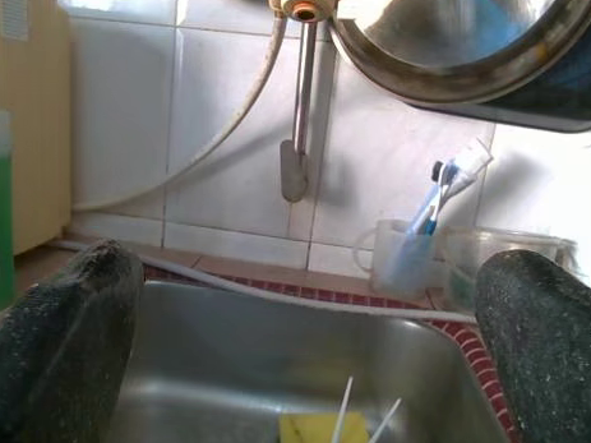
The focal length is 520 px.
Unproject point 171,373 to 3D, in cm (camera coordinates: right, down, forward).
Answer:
(-14.7, 17.9, 59.2)

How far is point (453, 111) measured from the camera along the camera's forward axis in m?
0.596

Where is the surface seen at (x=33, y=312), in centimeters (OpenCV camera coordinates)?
(-3.5, 1.2, 6.6)

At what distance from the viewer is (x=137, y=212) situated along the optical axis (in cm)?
65.8

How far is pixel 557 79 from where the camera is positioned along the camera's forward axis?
54.3 centimetres

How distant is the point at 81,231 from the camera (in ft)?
2.183

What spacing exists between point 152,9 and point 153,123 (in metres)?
0.132

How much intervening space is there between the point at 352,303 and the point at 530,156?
26.7 cm

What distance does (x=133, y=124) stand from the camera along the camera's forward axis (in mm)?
635

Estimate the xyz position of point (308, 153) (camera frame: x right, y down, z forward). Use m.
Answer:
(0.014, -0.082, 0.627)

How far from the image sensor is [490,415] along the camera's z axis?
0.404 meters

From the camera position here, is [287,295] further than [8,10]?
Yes

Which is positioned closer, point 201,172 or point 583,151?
point 583,151

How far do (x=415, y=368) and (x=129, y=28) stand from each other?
0.513 metres

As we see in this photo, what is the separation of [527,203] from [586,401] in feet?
1.966

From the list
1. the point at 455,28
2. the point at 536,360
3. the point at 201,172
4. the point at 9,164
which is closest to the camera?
the point at 536,360

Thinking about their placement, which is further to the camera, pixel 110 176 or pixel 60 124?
pixel 110 176

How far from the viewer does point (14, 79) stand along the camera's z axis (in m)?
0.477

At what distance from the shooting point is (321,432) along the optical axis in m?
0.538

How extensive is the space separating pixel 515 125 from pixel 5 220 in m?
0.539

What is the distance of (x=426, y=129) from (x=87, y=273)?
0.576 meters

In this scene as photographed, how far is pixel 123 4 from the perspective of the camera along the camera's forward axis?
0.612 m

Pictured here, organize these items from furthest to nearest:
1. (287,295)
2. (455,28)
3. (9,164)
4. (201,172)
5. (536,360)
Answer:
(201,172) > (287,295) > (455,28) > (9,164) > (536,360)
